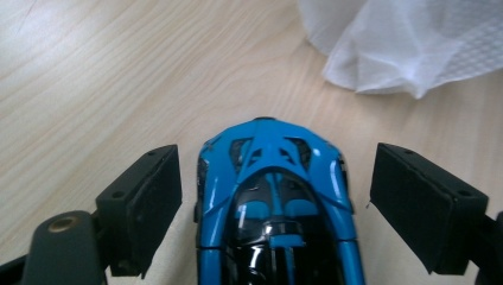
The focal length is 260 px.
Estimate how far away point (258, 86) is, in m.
0.161
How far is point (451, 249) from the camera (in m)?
0.064
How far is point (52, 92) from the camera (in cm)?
14.7
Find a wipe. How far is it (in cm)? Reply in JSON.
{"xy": [403, 45], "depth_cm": 14.6}
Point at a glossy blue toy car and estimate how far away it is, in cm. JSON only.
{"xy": [277, 238], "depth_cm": 9.1}
